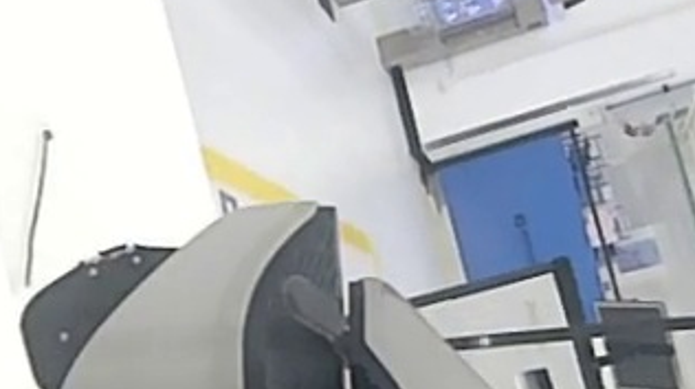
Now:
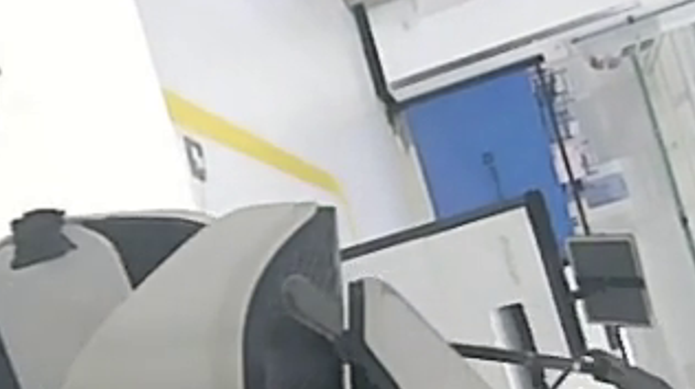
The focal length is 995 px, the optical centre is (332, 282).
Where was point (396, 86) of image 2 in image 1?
[431, 147]
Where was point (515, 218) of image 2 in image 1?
[543, 283]
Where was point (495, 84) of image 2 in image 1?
[529, 147]
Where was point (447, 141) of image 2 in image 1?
[480, 203]
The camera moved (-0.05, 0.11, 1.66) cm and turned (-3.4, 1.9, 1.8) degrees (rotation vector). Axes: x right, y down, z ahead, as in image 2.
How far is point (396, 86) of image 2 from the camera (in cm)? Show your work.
Match in image 1: (431, 147)
Lens distortion: small
Without the rotation = (431, 147) rotated by (3.4, -1.9, -1.8) degrees = (393, 84)
Parallax in x = 393 - 396 = -3 px, too small to triangulate
Depth ~ 408.2 cm
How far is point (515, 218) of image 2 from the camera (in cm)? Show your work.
Match in image 1: (543, 283)
Lens distortion: small
Without the rotation = (543, 283) rotated by (3.4, -1.9, -1.8) degrees = (508, 218)
Parallax in x = 508 - 515 = -7 px, too small to triangulate
Depth ~ 103.8 cm
